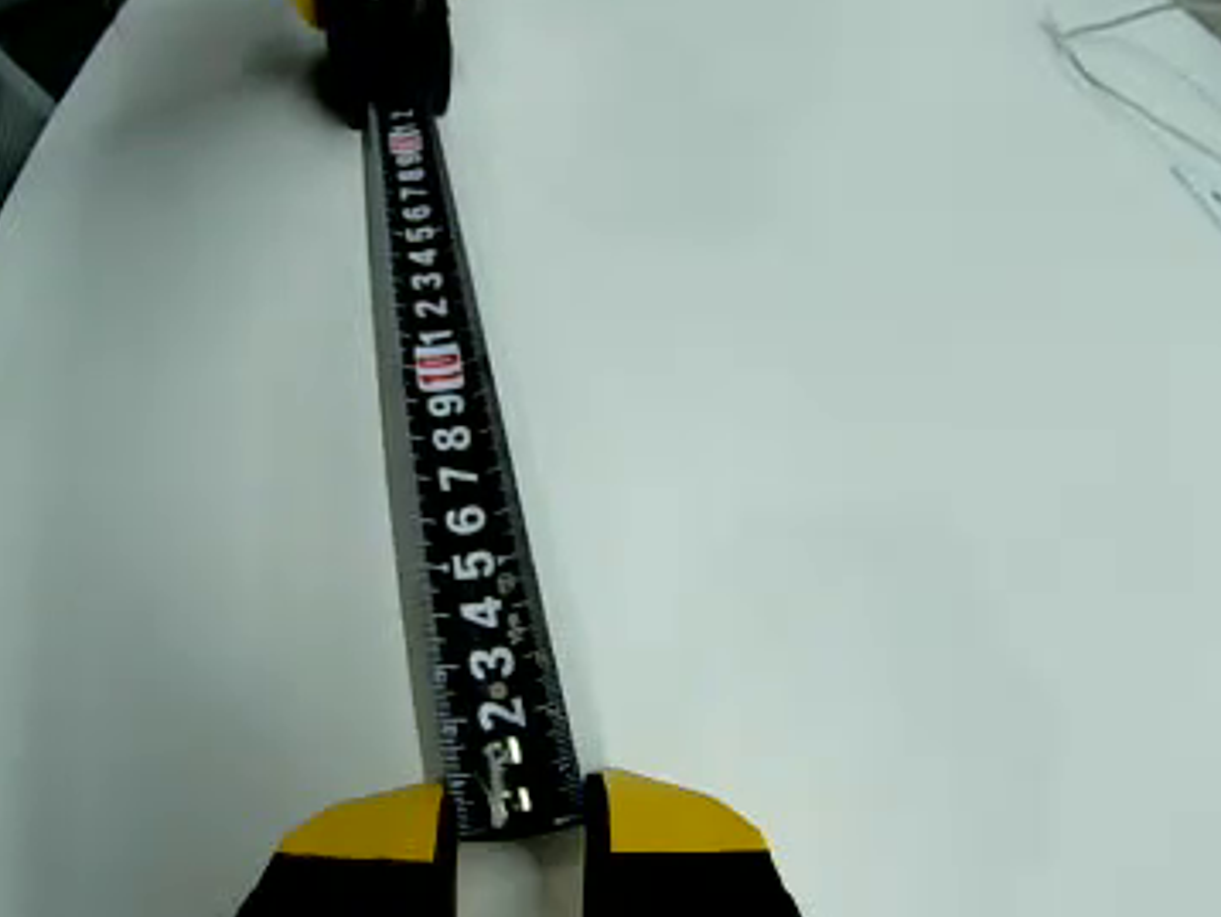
**How wide is the tape measure near (482, 639), so I know how far to open the claw? I need it in millimeters. Just the number.**
27

**Range to the tape measure near (482, 639)? I need it in millimeters. Just the number.**
133

